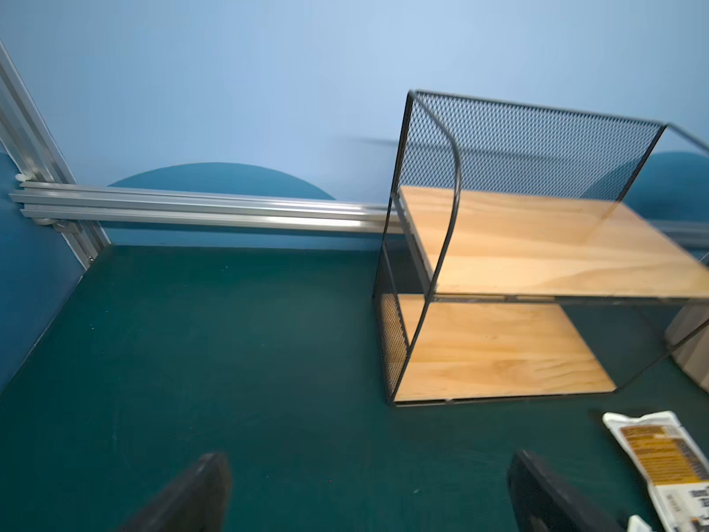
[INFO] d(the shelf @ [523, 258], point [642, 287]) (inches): 4
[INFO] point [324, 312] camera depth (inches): 15
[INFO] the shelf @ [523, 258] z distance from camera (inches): 9
